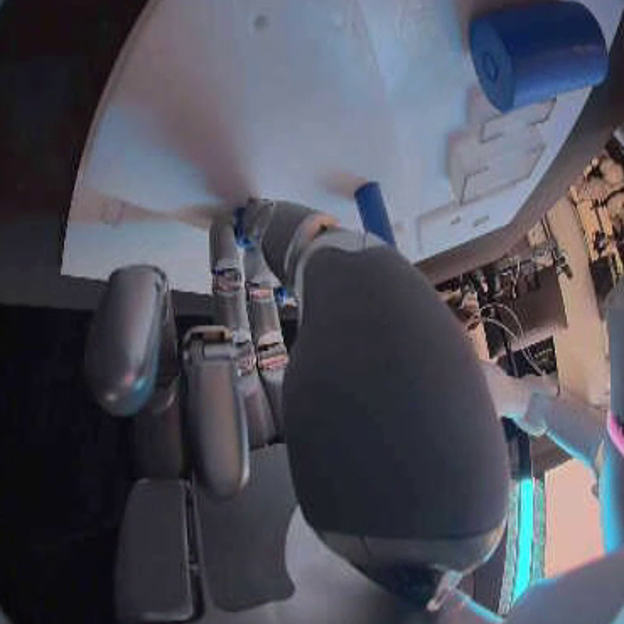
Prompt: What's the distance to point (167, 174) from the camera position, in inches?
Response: 3.0 inches

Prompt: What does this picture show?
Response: A grey robotic hand reaches over a white surface with blue cylinders on it, with a cluttered room off to the side.

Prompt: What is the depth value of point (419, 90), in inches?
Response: 3.1 inches

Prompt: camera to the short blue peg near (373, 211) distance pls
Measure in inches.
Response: 4.6 inches

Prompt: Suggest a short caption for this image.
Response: Robot hand working with blue cylinders

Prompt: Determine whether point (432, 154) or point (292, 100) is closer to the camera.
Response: point (292, 100)

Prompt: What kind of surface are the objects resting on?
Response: A smooth white surface

